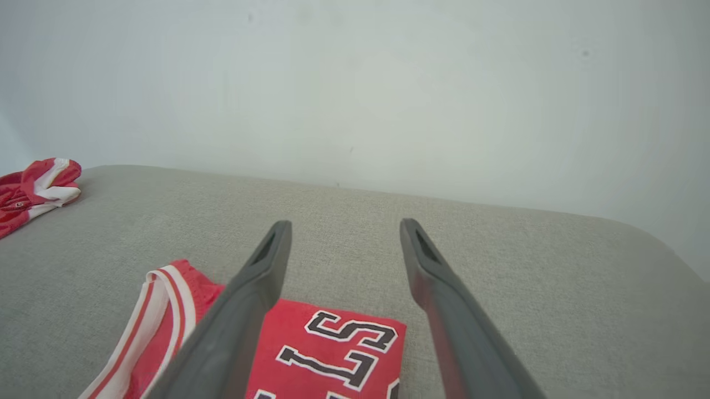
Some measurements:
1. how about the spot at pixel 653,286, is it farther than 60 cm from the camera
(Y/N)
N
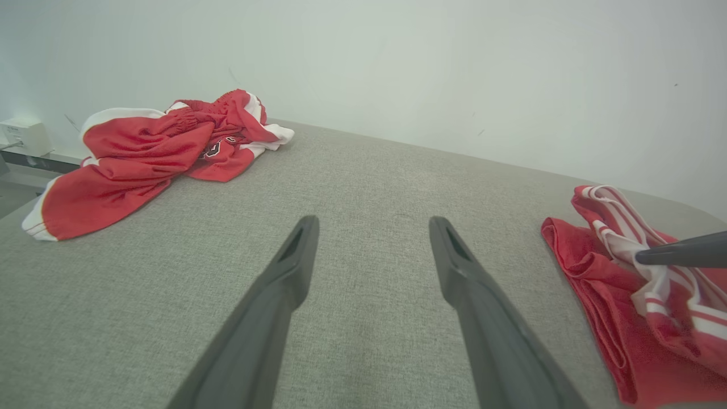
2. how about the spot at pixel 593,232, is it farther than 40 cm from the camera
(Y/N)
N
